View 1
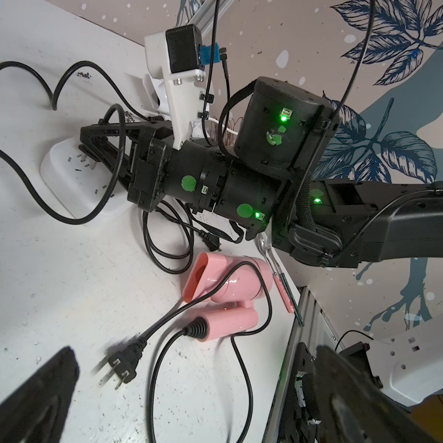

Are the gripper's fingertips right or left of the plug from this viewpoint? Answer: right
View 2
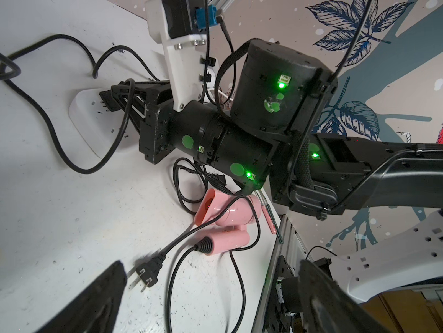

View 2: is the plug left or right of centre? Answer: left
